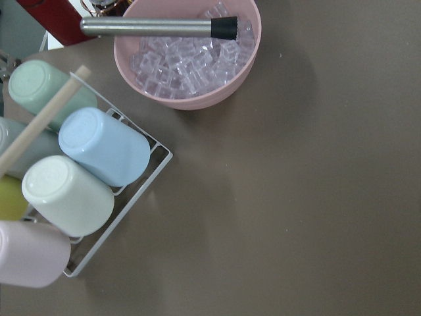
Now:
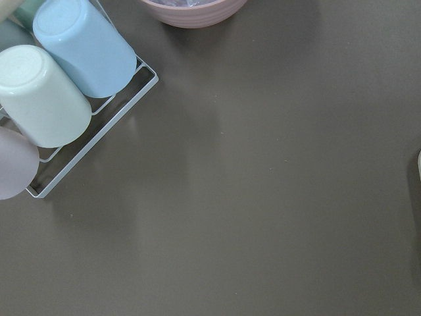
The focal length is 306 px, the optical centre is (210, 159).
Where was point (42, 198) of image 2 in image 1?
[75, 276]
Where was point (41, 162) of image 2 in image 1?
[72, 245]
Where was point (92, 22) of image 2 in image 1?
[108, 129]
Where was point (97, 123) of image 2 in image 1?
[120, 201]
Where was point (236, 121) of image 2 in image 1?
[247, 188]
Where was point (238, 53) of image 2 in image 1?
[243, 123]
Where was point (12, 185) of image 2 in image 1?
[48, 275]
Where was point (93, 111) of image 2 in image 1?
[115, 192]
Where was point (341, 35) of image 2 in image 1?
[339, 96]
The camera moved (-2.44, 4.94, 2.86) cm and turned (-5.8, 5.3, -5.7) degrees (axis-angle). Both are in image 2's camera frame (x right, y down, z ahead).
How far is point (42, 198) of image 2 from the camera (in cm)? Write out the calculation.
In image 1: (75, 276)
Lens distortion: small
Corrected for the turn = (75, 276) rotated by (5.8, -5.3, 5.7) degrees = (35, 231)
Parallax in y = 231 - 198 = 33 px
Pixels from centre = 231 - 159 = 72 px
Depth = (focal length * move down - pixels from centre * move ahead) / parallax = (306 * 4.94 - 72 * 2.86) / 33 = (1511.64 - 205.92) / 33 = 1305.72 / 33 = 39.6 cm
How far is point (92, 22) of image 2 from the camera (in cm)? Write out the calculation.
In image 1: (108, 129)
Lens distortion: small
Corrected for the turn = (108, 129) rotated by (5.8, -5.3, 5.7) degrees = (79, 84)
Parallax in y = 84 - 22 = 62 px
Pixels from centre = 84 - 159 = -75 px
Depth = (focal length * move down - pixels from centre * move ahead) / parallax = (306 * 4.94 - (-75) * 2.86) / 62 = (1511.64 - (-214.5)) / 62 = 1726.14 / 62 = 27.8 cm
